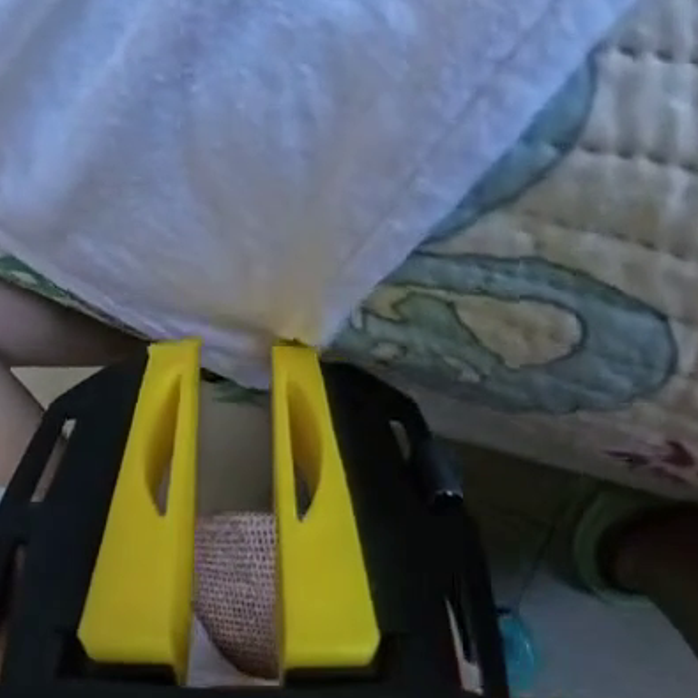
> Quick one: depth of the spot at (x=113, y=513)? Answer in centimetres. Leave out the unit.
6.9
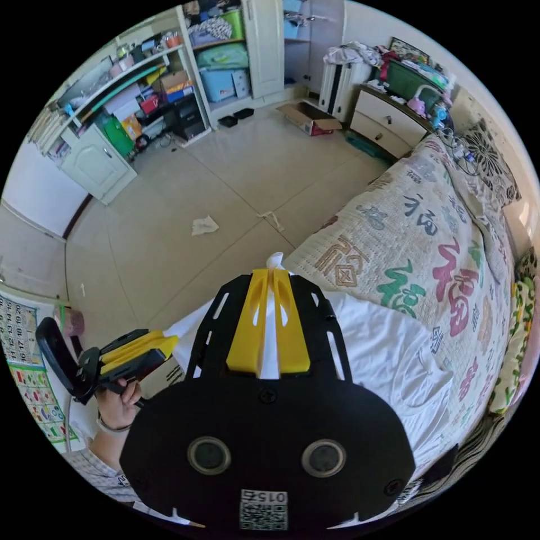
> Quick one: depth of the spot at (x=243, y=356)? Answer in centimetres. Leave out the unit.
6.2
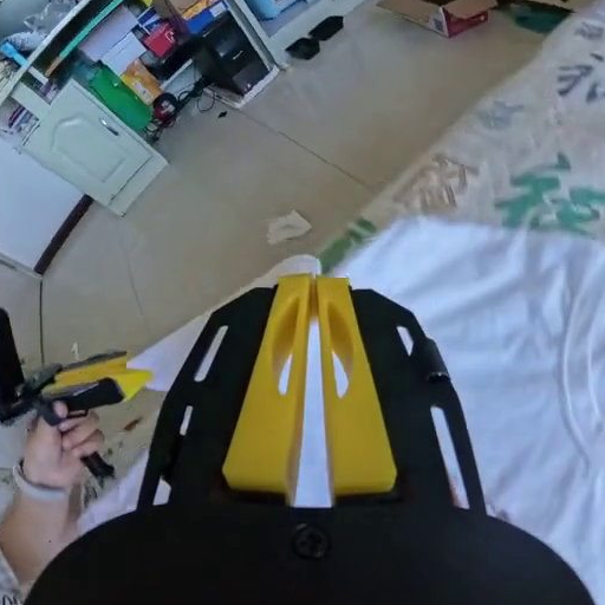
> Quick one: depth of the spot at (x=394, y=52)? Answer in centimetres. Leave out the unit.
111.5
